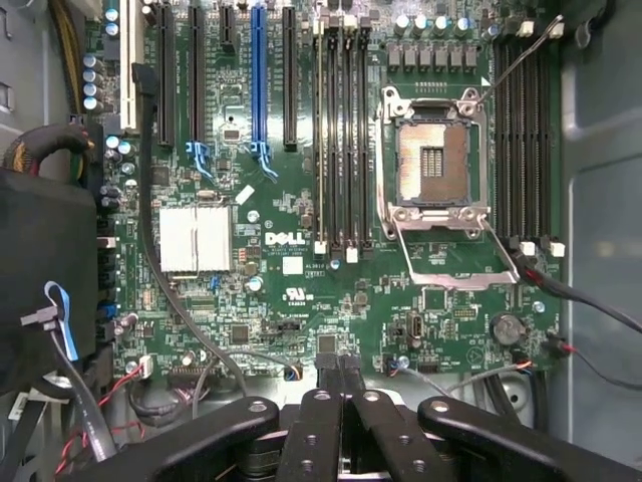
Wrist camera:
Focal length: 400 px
Query: Looking at this photo, is the spot at pixel (145, 147) or the spot at pixel (37, 227) farther from where the picture was taken? Answer in a sentence.
Result: Checking the spot at pixel (145, 147) against the spot at pixel (37, 227), the farther from the camera turns out to be the spot at pixel (145, 147).
Query: How far into the scene is the spot at pixel (508, 295), counting from the camera? Answer in a sentence.
Result: The z-distance from the camera to the spot at pixel (508, 295) is 271 mm.
Query: How far is the open processor socket at (433, 162) to the spot at pixel (506, 64)? Answer in a sentence.
Result: The real-world distance between the open processor socket at (433, 162) and the spot at pixel (506, 64) is approximately 84 mm.
Query: Is the open processor socket at (433, 162) at less than 100 mm from the camera? Reply YES or NO.
Result: NO
Query: distance between the spot at pixel (73, 231) and the spot at pixel (567, 343)? Answer in a sentence.
Result: The actual distance between the spot at pixel (73, 231) and the spot at pixel (567, 343) is close to 316 mm.
Query: Straight-line distance, the spot at pixel (508, 295) to the spot at pixel (37, 227)? Answer in a sentence.
Result: In the real scene, the spot at pixel (508, 295) and the spot at pixel (37, 227) are separated by 281 mm, point to point.
Query: Taking the spot at pixel (73, 231) as the closer one, how much farther is the spot at pixel (413, 185)? Answer in a sentence.
Result: The distance from the camera to the spot at pixel (413, 185) minus the distance to the spot at pixel (73, 231) comes out to 52 mm.
Query: Are the camera and the spot at pixel (506, 64) separated by more than 120 mm? Reply YES or NO.
Result: YES
